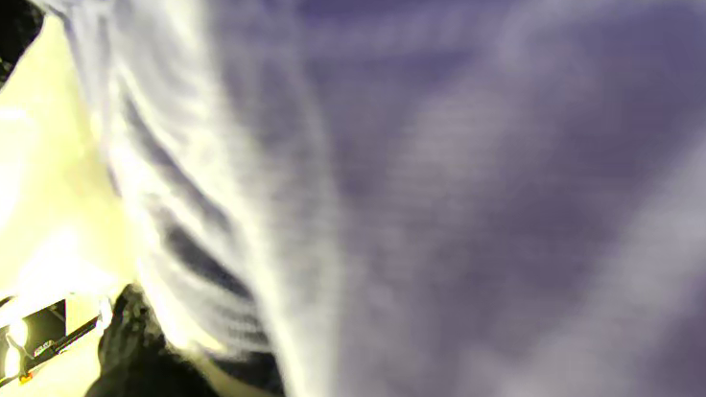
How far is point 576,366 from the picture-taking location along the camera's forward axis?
55 millimetres

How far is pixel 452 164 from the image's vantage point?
2.41 inches

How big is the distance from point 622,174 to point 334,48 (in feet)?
0.122

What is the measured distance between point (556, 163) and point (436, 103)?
15 mm

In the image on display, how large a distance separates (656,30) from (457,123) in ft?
0.071

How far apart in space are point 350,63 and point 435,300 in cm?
3.1

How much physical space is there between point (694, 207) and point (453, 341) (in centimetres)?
2.8

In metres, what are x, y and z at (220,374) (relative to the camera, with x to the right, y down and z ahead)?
(-0.020, 0.027, 0.077)

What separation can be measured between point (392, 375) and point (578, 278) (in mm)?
24

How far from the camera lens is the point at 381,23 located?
0.067 meters

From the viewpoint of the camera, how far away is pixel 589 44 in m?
0.058

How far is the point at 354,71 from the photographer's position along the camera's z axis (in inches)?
2.67

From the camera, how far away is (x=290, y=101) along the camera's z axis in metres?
0.070

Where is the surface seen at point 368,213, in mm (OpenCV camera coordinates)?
(2, 2, 65)

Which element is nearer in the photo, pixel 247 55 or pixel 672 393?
pixel 672 393

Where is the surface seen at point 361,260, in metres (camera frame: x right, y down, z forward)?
(0.001, 0.008, 0.064)

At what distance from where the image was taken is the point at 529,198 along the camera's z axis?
58 mm

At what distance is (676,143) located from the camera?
0.178ft

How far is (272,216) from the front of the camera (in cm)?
6.8
